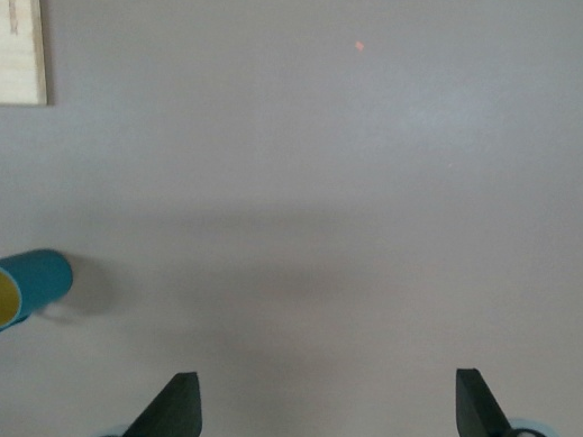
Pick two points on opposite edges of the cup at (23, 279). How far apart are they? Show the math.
Real size ≈ 7.3 cm
Edges: (12, 256), (38, 309)
Size in pixels = √((38 − 12)² + (309 − 256)²) = 59 px
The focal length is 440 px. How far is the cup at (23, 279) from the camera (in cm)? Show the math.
Depth = focal length × real size ÷ size in pixels = 440 × 7.3 ÷ 59 = 54.4 cm
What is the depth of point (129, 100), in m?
0.576
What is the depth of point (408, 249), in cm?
60.3
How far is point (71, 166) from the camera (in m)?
0.592
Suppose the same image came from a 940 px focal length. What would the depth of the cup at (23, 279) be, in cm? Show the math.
Depth = focal length × real size ÷ size in pixels = 940 × 7.3 ÷ 59 = 116.3 cm
